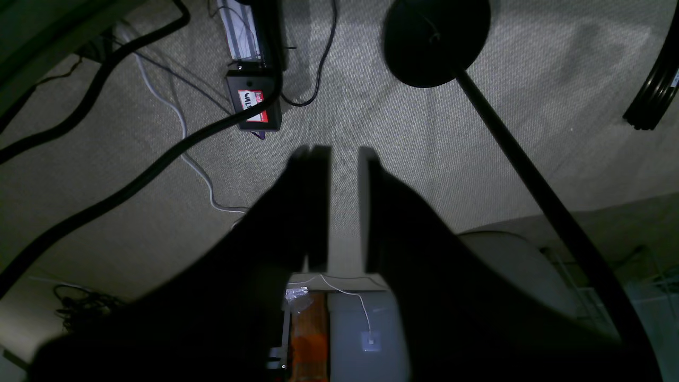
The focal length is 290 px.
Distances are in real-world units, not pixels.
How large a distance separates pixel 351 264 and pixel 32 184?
3.539 ft

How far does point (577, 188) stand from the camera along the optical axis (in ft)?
3.195

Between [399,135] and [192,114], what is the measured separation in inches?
20.67

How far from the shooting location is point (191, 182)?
83.3 centimetres

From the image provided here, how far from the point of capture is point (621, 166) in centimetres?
90.3

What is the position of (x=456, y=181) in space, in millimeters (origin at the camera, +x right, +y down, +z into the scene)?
(359, -32, 900)

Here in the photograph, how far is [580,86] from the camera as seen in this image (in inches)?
27.81

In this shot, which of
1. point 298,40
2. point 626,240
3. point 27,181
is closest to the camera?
point 298,40

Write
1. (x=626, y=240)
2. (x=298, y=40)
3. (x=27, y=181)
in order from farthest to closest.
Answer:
1. (x=626, y=240)
2. (x=27, y=181)
3. (x=298, y=40)

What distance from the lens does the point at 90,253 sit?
1051mm

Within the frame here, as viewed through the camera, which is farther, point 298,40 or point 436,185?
point 436,185

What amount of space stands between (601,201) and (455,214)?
53.1cm

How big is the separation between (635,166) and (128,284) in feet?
6.285

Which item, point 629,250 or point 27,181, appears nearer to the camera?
point 27,181

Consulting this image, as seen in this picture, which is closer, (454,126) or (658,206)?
(454,126)

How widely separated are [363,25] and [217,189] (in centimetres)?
60.6

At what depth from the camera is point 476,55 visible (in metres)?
0.598

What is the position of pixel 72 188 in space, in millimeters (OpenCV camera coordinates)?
(-802, -10, 862)

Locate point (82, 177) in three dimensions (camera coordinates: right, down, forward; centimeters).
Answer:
(-74.9, -4.0, 83.6)

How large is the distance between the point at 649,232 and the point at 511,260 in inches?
26.05

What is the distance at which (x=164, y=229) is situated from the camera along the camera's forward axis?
974 mm

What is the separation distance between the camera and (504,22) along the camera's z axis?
0.591 meters

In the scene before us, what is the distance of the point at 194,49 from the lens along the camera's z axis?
0.611 metres
